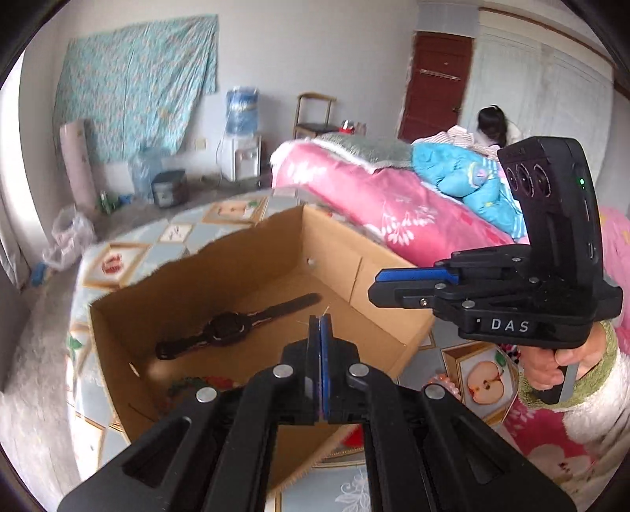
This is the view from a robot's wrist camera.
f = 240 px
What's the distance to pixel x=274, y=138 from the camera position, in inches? I'd say 76.8 in.
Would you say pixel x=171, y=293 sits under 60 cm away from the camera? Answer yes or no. Yes.
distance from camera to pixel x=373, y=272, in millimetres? That's 288 mm.
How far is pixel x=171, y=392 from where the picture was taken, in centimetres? That's 20.8 cm.
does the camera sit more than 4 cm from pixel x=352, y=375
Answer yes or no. Yes.
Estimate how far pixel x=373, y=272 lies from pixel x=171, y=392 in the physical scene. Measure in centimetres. Estimated: 27.9 cm.
